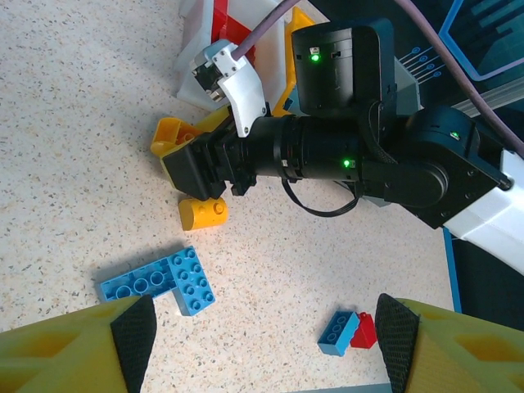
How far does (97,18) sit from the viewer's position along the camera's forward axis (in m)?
0.346

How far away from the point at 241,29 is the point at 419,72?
575mm

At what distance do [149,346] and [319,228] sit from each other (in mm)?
429

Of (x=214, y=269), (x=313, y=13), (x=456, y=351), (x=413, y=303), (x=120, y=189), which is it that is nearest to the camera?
(x=456, y=351)

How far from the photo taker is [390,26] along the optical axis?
217mm

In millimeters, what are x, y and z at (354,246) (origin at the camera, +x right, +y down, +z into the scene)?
(157, 87, 544)

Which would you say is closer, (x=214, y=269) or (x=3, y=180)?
(x=3, y=180)

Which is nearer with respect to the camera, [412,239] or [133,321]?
[133,321]

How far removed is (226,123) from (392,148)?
14.5 centimetres

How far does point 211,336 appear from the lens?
340 mm

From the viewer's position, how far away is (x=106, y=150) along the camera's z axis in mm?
318

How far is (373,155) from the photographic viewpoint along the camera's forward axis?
227 mm

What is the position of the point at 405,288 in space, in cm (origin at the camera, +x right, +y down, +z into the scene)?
(28.1, 18.1, 62.0)

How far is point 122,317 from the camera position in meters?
0.073

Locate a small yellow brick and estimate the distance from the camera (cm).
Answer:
[203,213], 33.7 cm

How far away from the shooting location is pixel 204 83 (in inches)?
10.61

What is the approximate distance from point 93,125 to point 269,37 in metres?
0.261

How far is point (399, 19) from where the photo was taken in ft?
2.255
